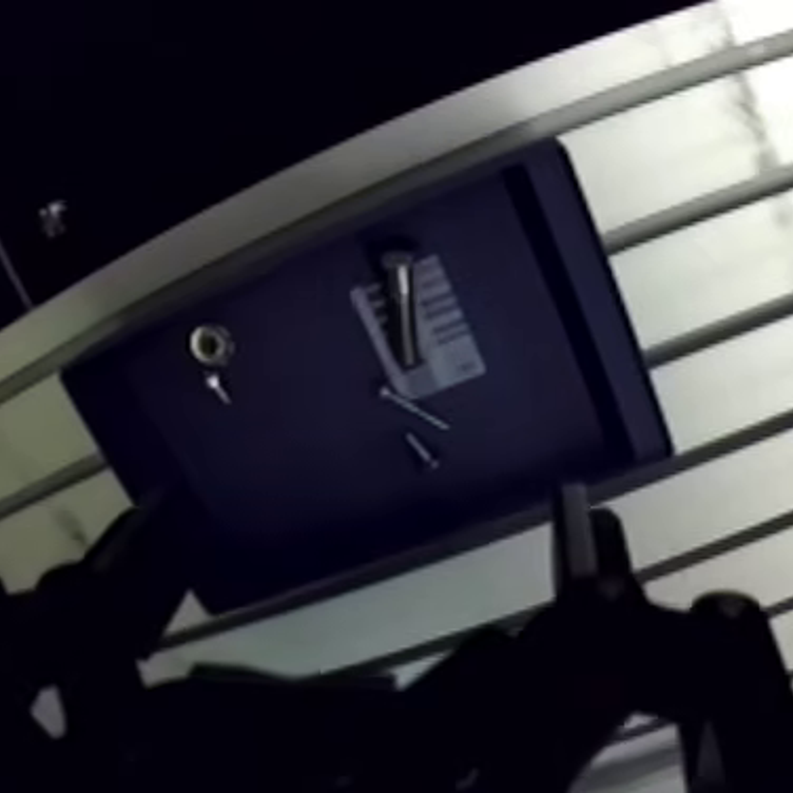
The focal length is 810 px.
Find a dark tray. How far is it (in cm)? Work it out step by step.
Pixel: (323, 503)
Edge pixels: (307, 250), (437, 547)
Span in the image = sqrt((437 - 307)^2 + (547 - 250)^2) = 324 px
Real span ≈ 12.7 cm
Distance from the camera = focal length * real span / span in the image = 810 * 12.7 / 324 = 31.8 cm
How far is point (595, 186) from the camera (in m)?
0.29
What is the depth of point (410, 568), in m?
0.36
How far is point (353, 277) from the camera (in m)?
0.29
